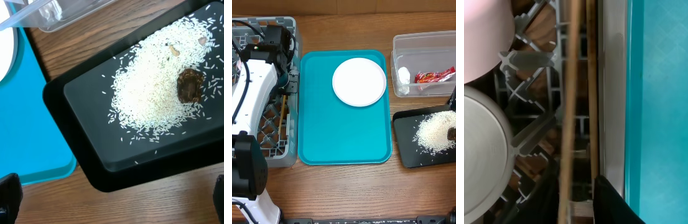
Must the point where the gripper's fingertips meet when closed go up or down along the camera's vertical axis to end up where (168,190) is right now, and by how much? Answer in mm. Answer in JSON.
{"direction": "down", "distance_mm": 90}

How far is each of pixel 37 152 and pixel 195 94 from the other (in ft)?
0.950

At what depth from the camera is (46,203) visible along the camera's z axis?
0.418 metres

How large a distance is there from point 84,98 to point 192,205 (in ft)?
0.787

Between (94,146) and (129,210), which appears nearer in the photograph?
(94,146)

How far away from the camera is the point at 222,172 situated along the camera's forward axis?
0.284 metres

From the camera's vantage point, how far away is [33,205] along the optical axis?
433 mm

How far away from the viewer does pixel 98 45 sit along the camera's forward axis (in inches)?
11.22

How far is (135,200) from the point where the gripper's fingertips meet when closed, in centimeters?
28.0

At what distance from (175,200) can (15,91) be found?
32.2 cm

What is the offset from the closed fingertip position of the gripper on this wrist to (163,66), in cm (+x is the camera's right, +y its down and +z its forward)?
(6.5, -9.4, 16.8)

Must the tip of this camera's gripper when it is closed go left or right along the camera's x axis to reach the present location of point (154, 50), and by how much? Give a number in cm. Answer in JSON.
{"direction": "right", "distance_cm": 5.3}

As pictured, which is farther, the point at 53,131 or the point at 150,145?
the point at 53,131

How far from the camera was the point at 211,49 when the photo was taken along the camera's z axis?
24.1 cm

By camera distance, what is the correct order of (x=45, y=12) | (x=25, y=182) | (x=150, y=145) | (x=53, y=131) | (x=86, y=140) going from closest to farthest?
1. (x=45, y=12)
2. (x=150, y=145)
3. (x=86, y=140)
4. (x=53, y=131)
5. (x=25, y=182)

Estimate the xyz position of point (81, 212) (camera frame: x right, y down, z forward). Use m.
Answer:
(-0.059, 0.196, 0.395)

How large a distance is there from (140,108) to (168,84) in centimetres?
5.3

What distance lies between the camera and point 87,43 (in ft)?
0.949

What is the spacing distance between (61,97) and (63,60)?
0.056m

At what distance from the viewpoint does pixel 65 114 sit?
31.5 cm

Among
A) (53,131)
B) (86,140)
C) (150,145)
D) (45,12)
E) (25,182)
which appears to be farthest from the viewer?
(25,182)

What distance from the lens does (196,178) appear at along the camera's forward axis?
0.299 metres

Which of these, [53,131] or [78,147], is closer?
[78,147]

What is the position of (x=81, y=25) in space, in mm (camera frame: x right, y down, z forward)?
(-42, -121, 284)

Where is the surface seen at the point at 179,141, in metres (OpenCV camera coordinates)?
(0.097, 0.043, 0.289)

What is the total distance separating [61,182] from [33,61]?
227mm

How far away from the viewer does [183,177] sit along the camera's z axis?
1.000 feet
